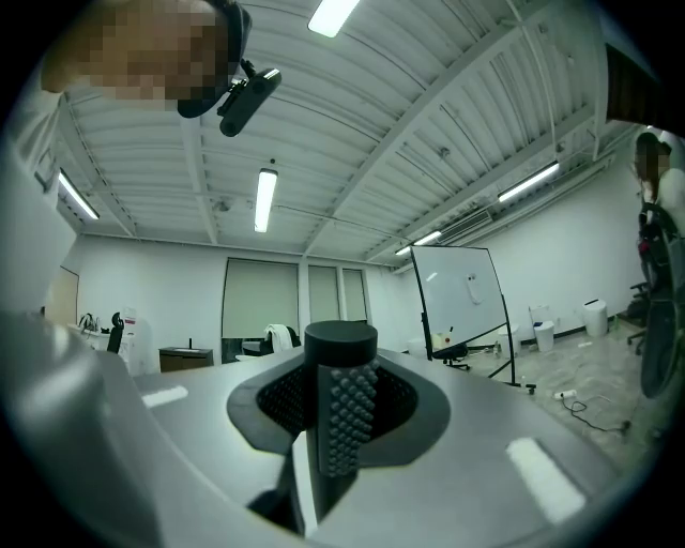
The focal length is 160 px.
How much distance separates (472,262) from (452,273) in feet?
1.261

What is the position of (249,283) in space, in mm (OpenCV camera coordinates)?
(-1940, 316, 3122)

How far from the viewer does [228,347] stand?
254.1cm

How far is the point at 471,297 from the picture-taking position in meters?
1.260

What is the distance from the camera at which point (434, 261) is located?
1305 mm

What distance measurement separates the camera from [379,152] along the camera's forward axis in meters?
1.499

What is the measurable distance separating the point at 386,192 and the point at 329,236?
1.478 metres

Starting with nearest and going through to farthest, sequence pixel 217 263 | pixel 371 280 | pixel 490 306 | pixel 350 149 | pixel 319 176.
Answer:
pixel 490 306, pixel 350 149, pixel 319 176, pixel 217 263, pixel 371 280

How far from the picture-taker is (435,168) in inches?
72.49

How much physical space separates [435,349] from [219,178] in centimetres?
288.1

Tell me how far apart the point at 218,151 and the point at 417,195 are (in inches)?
109.18

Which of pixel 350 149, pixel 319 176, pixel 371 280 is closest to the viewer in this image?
pixel 350 149

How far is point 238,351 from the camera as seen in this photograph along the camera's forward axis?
260.8 cm

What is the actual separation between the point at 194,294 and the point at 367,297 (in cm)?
399.5

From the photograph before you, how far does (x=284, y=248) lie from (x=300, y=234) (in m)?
0.534

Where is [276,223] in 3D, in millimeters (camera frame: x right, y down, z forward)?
(-1167, -795, 2704)

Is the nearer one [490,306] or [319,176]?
[490,306]

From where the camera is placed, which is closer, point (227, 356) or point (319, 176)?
point (319, 176)

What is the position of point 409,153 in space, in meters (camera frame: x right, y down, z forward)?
(0.806, -1.383, 1.641)

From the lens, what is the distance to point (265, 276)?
3.323 meters

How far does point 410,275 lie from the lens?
190.34 inches

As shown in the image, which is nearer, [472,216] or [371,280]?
[472,216]

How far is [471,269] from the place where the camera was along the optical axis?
4.527ft
